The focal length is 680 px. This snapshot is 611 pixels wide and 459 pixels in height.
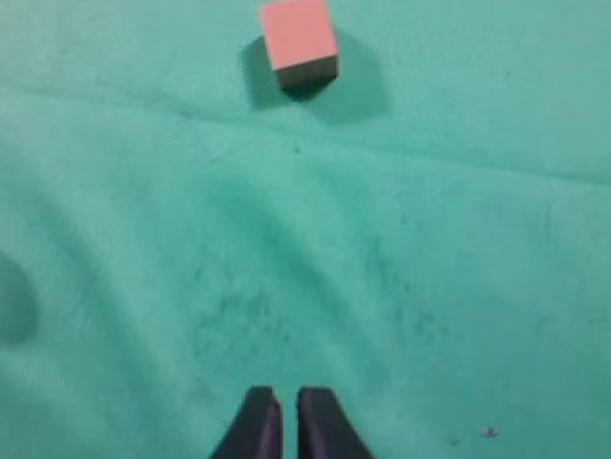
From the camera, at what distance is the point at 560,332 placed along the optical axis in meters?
0.322

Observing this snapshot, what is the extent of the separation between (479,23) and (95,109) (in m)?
0.201

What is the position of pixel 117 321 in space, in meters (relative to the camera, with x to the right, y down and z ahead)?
(-0.095, 0.047, 0.345)

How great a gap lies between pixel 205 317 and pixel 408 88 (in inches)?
6.01

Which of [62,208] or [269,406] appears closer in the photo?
[269,406]

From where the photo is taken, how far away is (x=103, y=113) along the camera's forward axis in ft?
1.185

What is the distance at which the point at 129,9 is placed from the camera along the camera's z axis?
367mm

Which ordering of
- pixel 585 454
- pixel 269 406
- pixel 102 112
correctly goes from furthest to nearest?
pixel 102 112 > pixel 585 454 > pixel 269 406

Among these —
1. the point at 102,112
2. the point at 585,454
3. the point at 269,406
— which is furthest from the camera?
the point at 102,112

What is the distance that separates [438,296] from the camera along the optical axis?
330 millimetres

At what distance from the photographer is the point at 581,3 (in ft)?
1.120

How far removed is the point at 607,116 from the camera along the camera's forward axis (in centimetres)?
33.3

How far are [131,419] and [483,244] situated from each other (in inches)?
7.59

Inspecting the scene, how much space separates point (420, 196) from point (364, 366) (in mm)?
87

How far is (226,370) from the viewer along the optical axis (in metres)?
0.336

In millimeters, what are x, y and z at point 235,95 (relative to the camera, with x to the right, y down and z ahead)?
(-36, -69, 354)

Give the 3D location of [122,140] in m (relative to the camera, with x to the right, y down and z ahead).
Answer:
(-0.096, -0.047, 0.358)

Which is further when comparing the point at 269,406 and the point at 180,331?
the point at 180,331

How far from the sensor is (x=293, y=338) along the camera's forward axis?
334 mm

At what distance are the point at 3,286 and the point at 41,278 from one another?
2.1cm

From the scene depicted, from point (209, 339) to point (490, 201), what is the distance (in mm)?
153

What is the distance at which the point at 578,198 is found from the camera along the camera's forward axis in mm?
329

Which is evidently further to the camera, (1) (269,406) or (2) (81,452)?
(2) (81,452)
